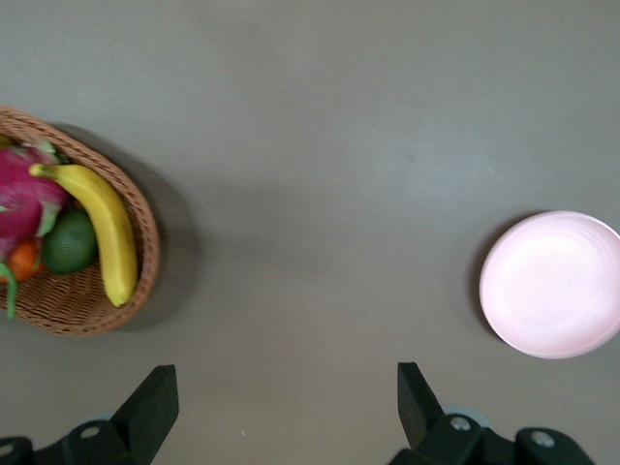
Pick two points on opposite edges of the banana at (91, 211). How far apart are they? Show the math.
Real span ≈ 16.7 cm
Edges: (62, 164), (136, 282)
Span in pixels = √((136 - 62)² + (282 - 164)²) = 139 px
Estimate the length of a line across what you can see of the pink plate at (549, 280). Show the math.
Real span ≈ 20.1 cm
Edges: (549, 212), (549, 357)
Span in pixels = 357 - 212 = 145 px
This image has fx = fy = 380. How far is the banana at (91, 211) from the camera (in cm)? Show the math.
Distance from the camera = focal length × real span / span in pixels = 380 × 16.7 / 139 = 45.7 cm
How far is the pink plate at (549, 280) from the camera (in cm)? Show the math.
Distance from the camera = focal length × real span / span in pixels = 380 × 20.1 / 145 = 52.7 cm
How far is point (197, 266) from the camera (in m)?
0.54
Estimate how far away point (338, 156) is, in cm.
50.1
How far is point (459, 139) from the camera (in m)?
0.49
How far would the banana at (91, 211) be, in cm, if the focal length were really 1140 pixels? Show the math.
Distance from the camera = focal length × real span / span in pixels = 1140 × 16.7 / 139 = 137.0 cm
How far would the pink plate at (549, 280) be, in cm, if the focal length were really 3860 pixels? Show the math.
Distance from the camera = focal length × real span / span in pixels = 3860 × 20.1 / 145 = 535.1 cm
